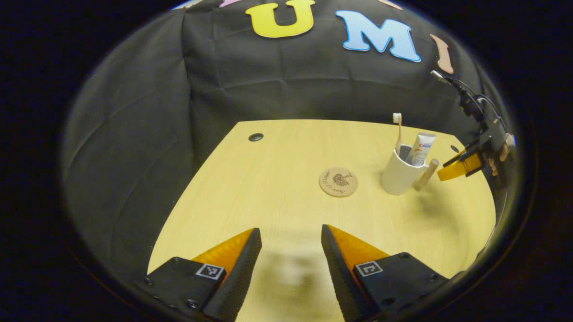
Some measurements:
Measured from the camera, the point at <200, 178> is 15.6 inches away.
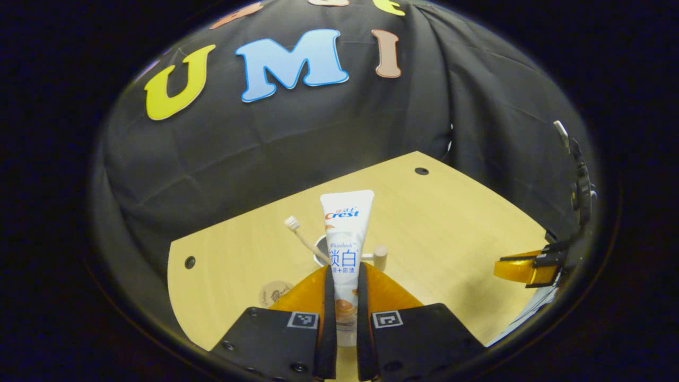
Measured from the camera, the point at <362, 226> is 5.1 inches away.
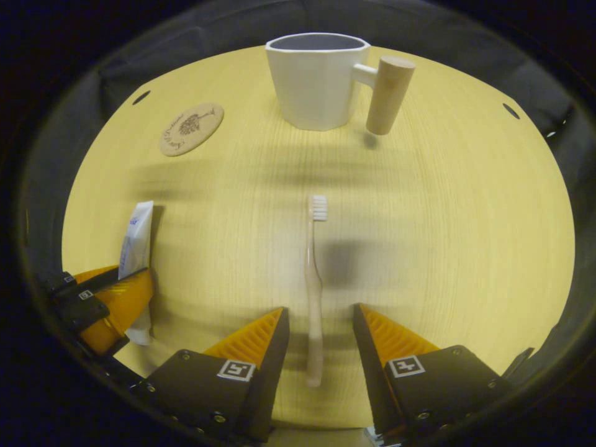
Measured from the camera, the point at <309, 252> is 6.1 inches away.
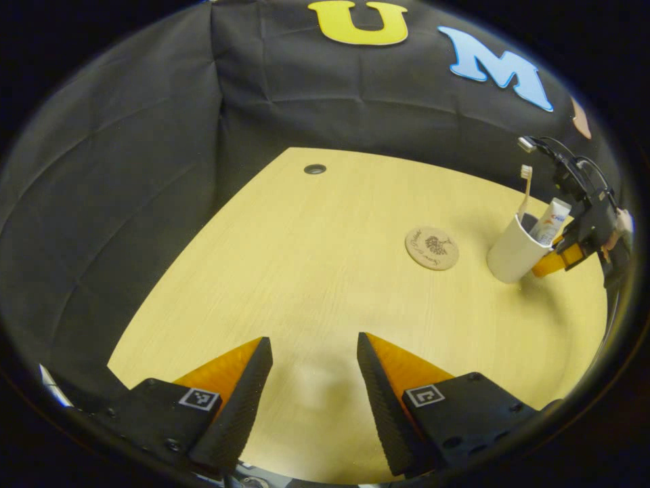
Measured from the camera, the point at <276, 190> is 18.3 inches away.
